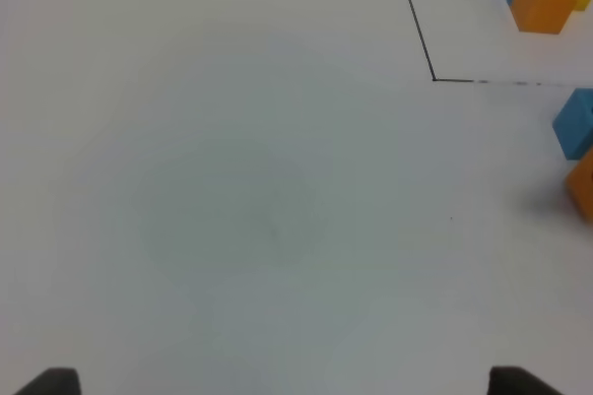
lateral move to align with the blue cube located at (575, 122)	22.8 cm to the right.
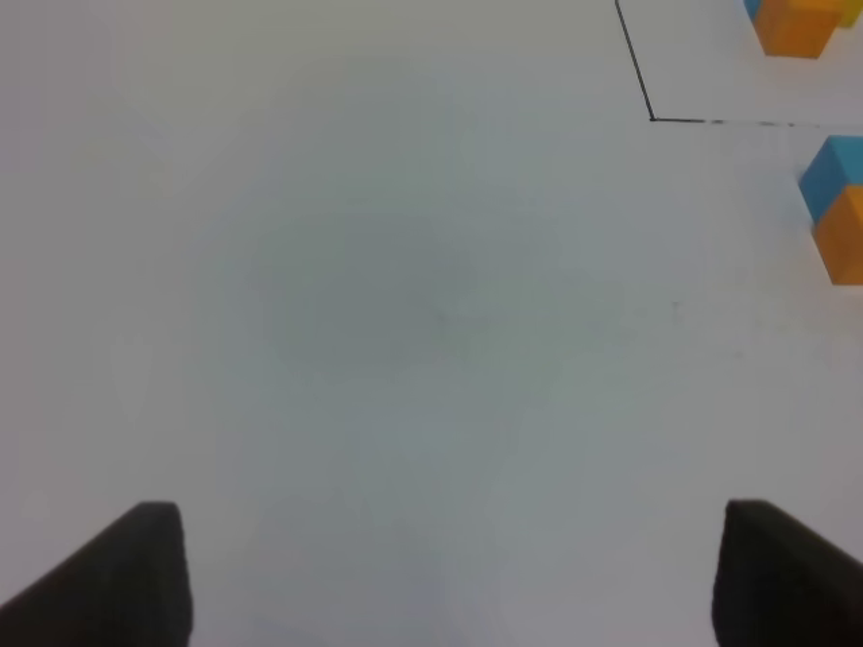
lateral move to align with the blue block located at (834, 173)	22.6 cm to the right.
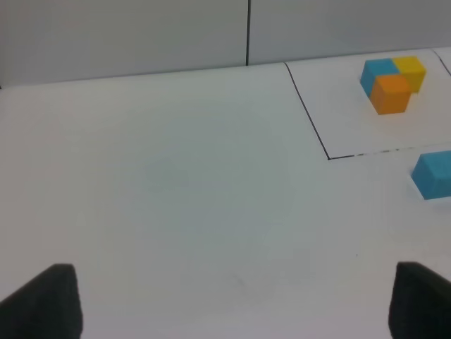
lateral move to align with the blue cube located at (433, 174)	23.0 cm to the right.
